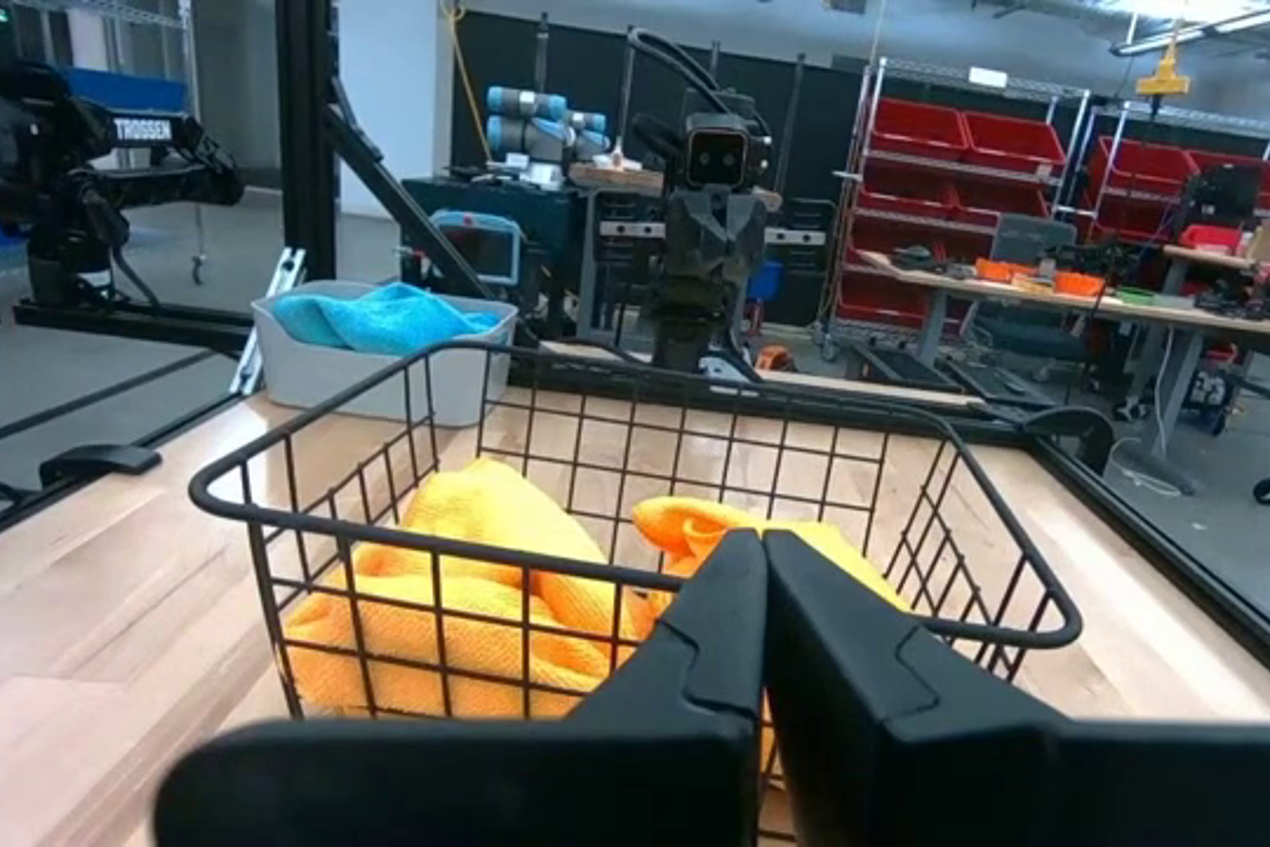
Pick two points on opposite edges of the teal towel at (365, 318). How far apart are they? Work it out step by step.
Physical span ≈ 17.3 cm
Endpoints: (278, 318), (497, 318)
Apparent span = 497 - 278 = 219 px
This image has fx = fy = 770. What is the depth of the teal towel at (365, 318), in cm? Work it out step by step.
Depth = focal length × physical span / apparent span = 770 × 17.3 / 219 = 60.8 cm
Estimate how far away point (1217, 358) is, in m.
3.703
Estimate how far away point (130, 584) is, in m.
0.378
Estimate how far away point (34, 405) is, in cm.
257.5
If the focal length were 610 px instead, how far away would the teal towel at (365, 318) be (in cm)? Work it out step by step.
Depth = focal length × physical span / apparent span = 610 × 17.3 / 219 = 48.2 cm
